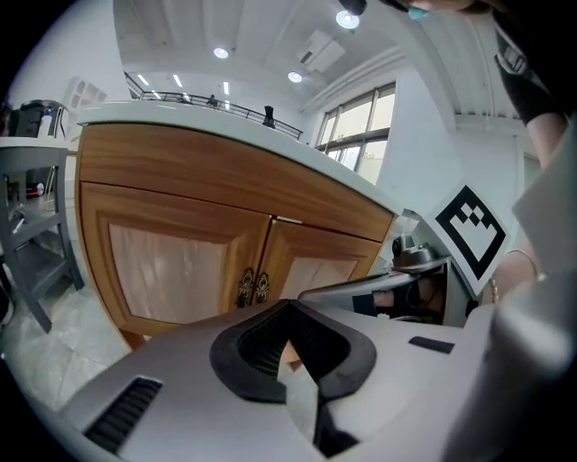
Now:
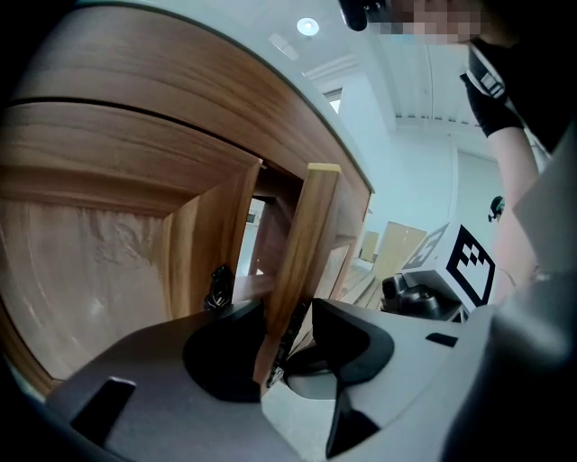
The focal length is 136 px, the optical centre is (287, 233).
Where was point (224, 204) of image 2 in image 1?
[252, 240]
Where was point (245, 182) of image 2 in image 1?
[262, 230]
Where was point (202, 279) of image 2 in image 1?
[239, 273]
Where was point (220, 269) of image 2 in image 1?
[249, 270]
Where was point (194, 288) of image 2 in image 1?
[235, 277]
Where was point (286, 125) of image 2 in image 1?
[288, 191]
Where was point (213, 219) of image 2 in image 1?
[246, 247]
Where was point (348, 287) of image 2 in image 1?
hidden
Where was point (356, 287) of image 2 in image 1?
hidden
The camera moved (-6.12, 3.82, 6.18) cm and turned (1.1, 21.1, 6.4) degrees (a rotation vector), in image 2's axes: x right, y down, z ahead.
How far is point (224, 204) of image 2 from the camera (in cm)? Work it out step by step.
Same point in image 1: (252, 240)
Lens distortion: small
With the camera's turn undone = (252, 240) rotated by (-1.1, -21.1, -6.4) degrees = (191, 252)
Parallax in y = 252 - 204 = 48 px
Pixels from centre = 252 - 233 = 19 px
Depth = (focal length * move down - pixels from centre * move ahead) / parallax = (136 * 3.82 - 19 * 6.18) / 48 = (519.52 - 117.42) / 48 = 402.1 / 48 = 8.4 cm
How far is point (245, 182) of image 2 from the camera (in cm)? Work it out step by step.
Same point in image 1: (262, 230)
Lens distortion: small
With the camera's turn undone = (262, 230) rotated by (-1.1, -21.1, -6.4) degrees = (204, 239)
Parallax in y = 239 - 182 = 57 px
Pixels from centre = 239 - 233 = 6 px
Depth = (focal length * move down - pixels from centre * move ahead) / parallax = (136 * 3.82 - 6 * 6.18) / 57 = (519.52 - 37.08) / 57 = 482.44 / 57 = 8.5 cm
